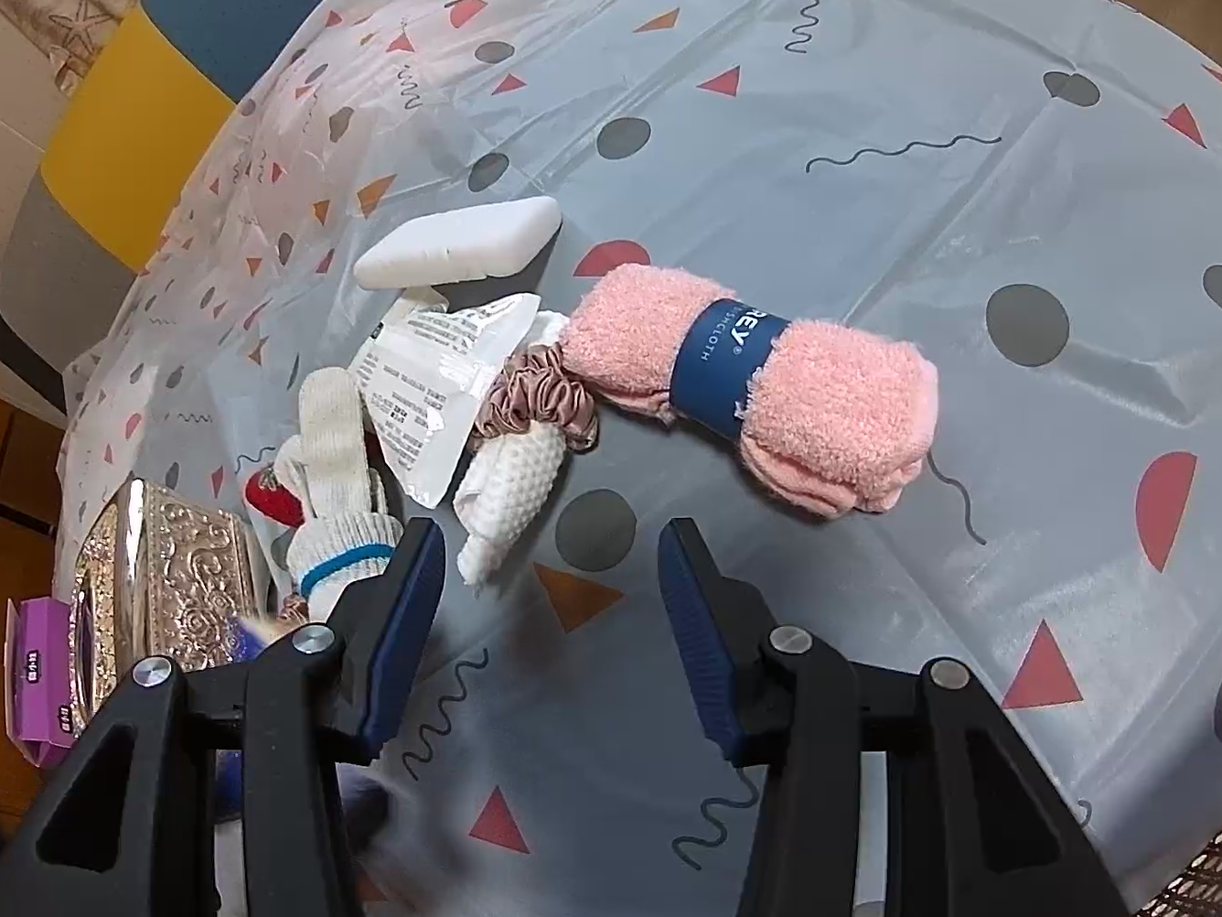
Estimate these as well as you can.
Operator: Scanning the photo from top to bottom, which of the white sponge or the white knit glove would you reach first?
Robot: The white sponge.
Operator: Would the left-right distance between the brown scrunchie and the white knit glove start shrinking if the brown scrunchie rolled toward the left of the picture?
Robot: Yes.
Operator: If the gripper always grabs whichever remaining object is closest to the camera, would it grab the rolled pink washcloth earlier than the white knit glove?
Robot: Yes.
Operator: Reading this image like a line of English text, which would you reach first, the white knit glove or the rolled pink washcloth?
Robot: The white knit glove.
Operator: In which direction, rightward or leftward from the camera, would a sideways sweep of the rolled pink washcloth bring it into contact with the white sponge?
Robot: Leftward.
